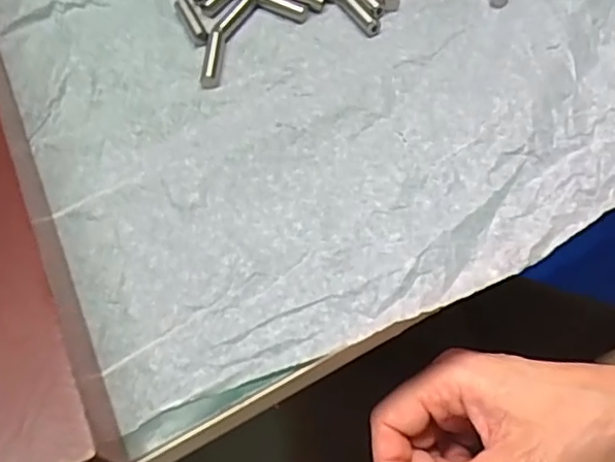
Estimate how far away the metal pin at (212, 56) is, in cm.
27.2
